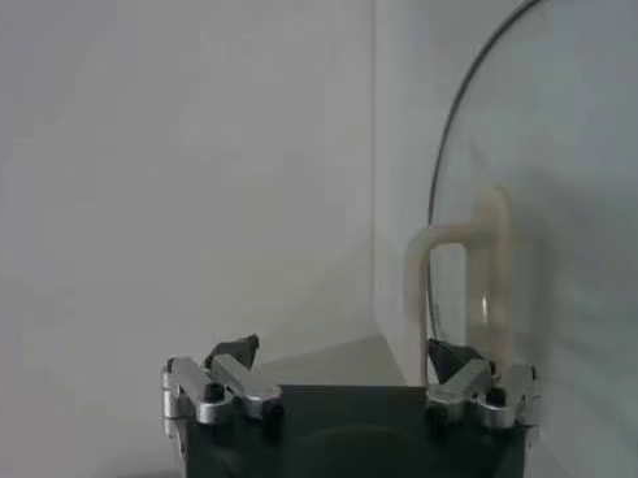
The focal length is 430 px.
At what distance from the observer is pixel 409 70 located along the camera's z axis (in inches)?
14.41

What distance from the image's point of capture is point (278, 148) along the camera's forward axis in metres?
0.501

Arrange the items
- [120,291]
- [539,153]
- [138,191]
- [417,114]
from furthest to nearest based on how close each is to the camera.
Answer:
[120,291] → [138,191] → [417,114] → [539,153]

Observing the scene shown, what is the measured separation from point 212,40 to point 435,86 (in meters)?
0.265

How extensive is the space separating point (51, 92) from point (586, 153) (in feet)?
1.646

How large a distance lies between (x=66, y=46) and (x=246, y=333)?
388mm

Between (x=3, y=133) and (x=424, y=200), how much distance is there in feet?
1.479

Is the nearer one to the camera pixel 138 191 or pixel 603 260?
pixel 603 260

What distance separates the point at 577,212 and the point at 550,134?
0.126ft

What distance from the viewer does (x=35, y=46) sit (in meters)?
0.442

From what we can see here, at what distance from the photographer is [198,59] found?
1.514 feet

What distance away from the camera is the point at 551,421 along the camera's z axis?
0.211 meters

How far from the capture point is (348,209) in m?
0.534

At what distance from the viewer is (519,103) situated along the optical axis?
213 mm

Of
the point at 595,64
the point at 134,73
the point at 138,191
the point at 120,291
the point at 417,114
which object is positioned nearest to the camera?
the point at 595,64

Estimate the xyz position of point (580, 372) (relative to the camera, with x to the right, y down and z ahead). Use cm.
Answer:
(11.8, 6.0, 18.9)

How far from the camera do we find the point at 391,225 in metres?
0.459

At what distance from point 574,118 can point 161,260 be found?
0.471 m

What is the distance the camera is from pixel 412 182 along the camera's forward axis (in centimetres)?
38.4

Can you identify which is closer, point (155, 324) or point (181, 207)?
point (181, 207)

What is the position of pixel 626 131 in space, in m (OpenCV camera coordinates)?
(0.112, -0.039, 0.153)

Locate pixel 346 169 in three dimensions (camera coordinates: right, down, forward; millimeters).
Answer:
(33, -84, 517)

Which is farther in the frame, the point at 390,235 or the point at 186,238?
the point at 186,238
